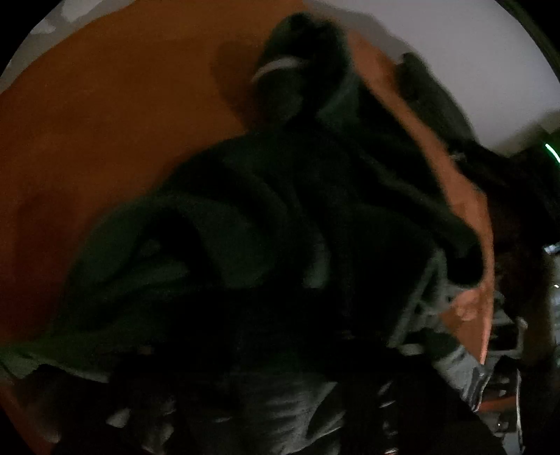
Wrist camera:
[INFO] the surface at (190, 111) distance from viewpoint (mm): 159
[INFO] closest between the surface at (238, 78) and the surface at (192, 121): surface at (192, 121)
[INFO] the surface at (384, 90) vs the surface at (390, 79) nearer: surface at (384, 90)
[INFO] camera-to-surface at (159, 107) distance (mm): 148
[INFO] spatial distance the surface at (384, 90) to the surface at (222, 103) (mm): 398
